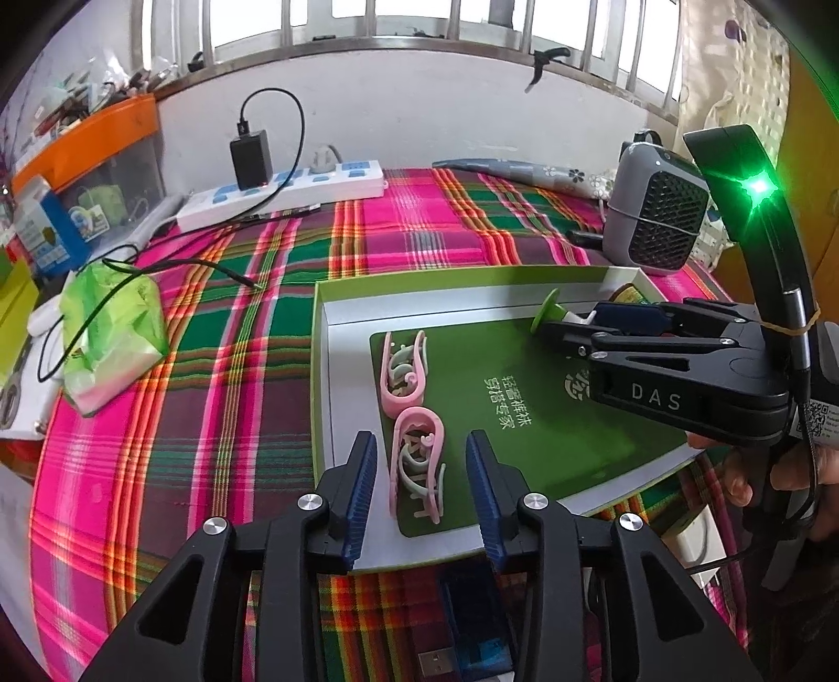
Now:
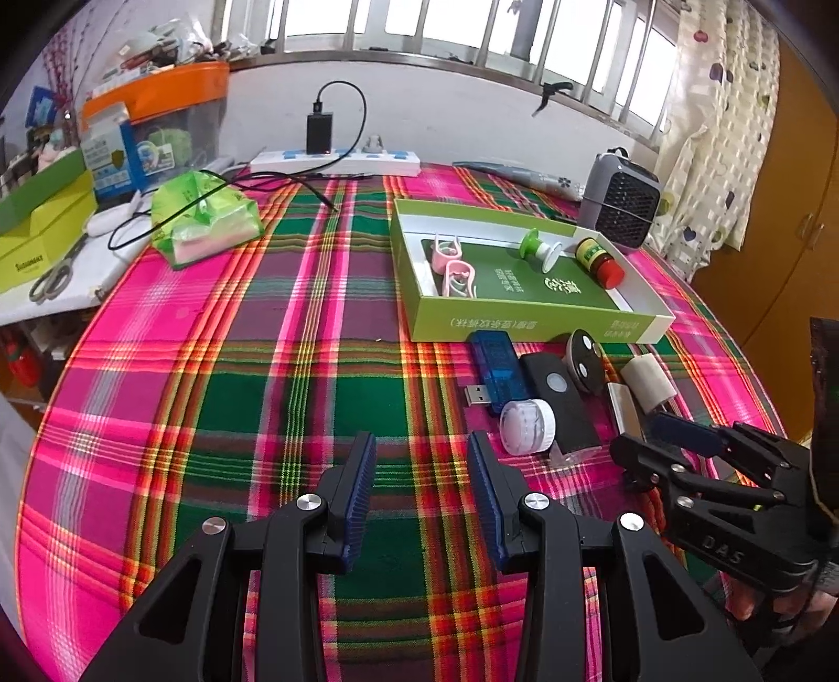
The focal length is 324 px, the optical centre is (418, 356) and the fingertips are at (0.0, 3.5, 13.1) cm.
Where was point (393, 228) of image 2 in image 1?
[316, 338]
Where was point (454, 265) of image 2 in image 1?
[411, 417]
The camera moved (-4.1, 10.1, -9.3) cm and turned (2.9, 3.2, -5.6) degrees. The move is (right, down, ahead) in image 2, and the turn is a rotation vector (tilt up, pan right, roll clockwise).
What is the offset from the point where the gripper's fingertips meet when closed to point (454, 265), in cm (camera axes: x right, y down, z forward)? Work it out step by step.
In image 1: (411, 417)
Lens distortion: small
Without the rotation = (411, 417) rotated by (-2.9, -3.2, 5.6) degrees = (386, 432)
Disparity in y = 432 - 265 = 167 px
Pixels from centre = 432 - 356 = 76 px
Depth = (focal length * move down - pixels from centre * move ahead) / disparity = (324 * 10.1 - 76 * (-9.3)) / 167 = (3272.4 - (-706.8)) / 167 = 3979.2 / 167 = 23.8 cm
Right of the camera: about 2.8 cm
Down from the camera: about -7.0 cm
From the fingertips = (right, down, depth) - fingertips = (2.8, -7.0, 23.8) - (0.0, 3.5, 13.1) = (2.8, -10.5, 10.7) cm
Between the fingers? no
